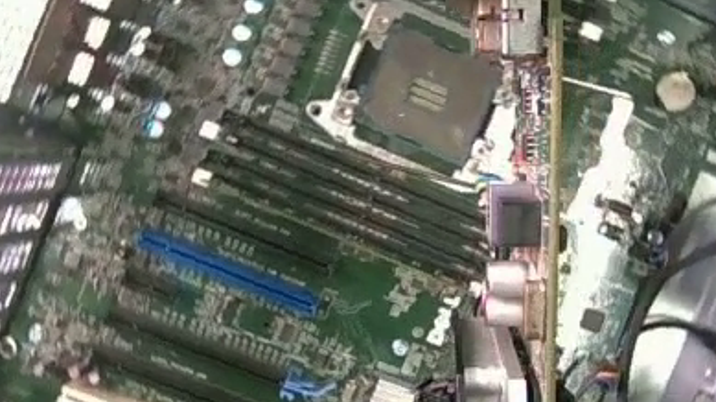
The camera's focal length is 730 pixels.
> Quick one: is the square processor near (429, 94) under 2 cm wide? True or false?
false
